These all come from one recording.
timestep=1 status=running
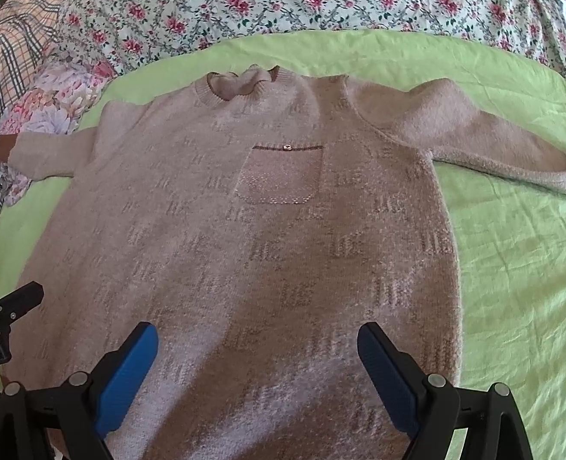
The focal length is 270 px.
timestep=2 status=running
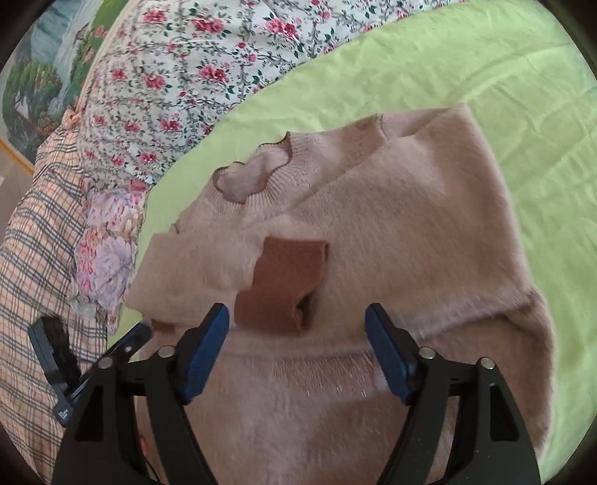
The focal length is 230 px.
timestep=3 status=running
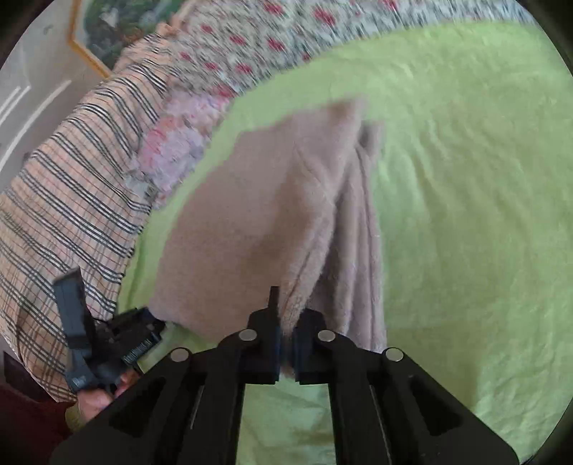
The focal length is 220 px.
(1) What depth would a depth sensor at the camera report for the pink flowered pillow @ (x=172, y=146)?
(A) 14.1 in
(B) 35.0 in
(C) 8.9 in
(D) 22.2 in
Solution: D
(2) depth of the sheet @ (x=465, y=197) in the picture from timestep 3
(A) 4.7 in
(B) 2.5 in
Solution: A
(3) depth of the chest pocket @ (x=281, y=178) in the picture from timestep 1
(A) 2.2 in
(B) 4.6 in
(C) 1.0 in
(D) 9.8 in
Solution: D
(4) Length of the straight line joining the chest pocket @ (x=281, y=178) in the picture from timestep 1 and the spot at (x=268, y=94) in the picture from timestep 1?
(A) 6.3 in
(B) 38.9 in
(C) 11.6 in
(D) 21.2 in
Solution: A
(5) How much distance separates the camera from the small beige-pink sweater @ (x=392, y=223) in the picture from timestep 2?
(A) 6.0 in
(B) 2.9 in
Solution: A
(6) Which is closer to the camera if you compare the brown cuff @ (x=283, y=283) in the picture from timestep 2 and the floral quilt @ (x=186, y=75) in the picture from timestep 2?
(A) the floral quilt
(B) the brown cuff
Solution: B
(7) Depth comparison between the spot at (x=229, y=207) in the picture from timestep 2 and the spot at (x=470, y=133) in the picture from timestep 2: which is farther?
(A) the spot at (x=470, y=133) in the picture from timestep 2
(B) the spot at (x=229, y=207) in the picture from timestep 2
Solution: B
